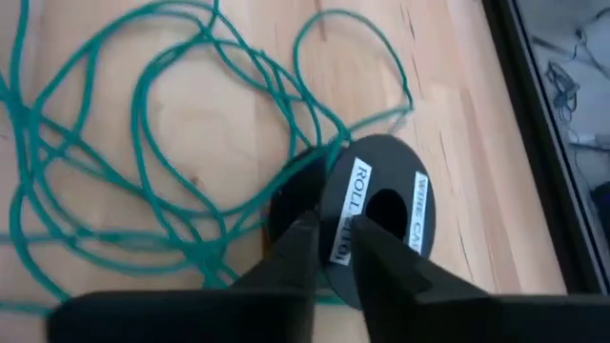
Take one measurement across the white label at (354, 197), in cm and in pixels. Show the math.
Real size ≈ 3.9 cm
Edges: (338, 263), (364, 162)
Size in the image = √((364 − 338)² + (263 − 162)²) = 104 px
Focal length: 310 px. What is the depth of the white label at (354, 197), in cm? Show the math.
Distance = focal length × real size / size in the image = 310 × 3.9 / 104 = 11.6 cm
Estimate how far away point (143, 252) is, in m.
0.116
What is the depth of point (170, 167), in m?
0.128
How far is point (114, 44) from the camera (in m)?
0.133
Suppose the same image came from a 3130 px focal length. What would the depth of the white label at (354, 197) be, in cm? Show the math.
Distance = focal length × real size / size in the image = 3130 × 3.9 / 104 = 117.4 cm
